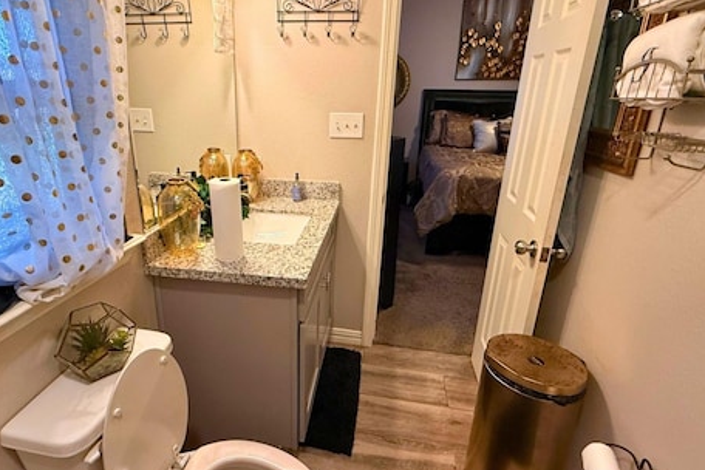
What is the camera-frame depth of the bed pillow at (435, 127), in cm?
462.5
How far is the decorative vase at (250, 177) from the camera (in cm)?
210.9
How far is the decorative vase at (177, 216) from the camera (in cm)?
150.9
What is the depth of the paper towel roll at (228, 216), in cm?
138.6
